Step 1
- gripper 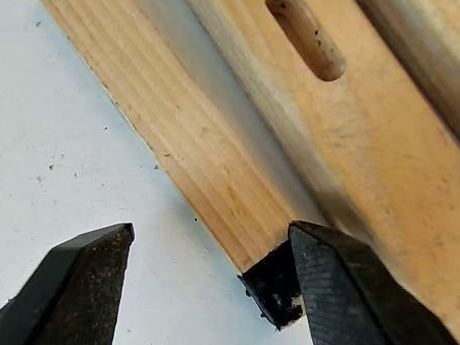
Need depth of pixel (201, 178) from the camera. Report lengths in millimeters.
around 106 mm
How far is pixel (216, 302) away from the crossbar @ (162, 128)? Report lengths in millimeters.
around 66 mm
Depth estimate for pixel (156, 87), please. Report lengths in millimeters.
around 111 mm
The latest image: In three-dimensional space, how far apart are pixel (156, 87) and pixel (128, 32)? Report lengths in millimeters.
around 23 mm
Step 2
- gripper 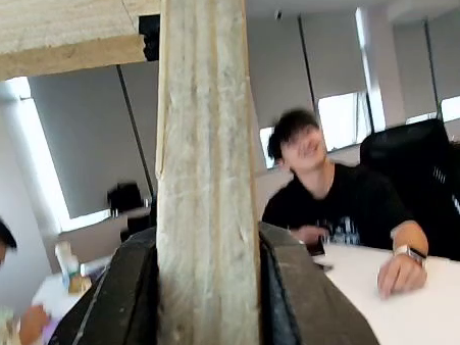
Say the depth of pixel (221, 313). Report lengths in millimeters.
around 65 mm
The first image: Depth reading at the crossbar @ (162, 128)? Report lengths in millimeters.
around 108 mm
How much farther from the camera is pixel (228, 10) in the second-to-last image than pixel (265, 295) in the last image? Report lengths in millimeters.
43 mm
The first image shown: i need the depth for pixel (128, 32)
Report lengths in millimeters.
around 115 mm
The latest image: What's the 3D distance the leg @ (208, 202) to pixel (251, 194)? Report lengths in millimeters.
around 11 mm
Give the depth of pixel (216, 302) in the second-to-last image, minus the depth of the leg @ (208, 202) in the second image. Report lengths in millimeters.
35 mm
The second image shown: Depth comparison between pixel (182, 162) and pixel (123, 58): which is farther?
pixel (123, 58)
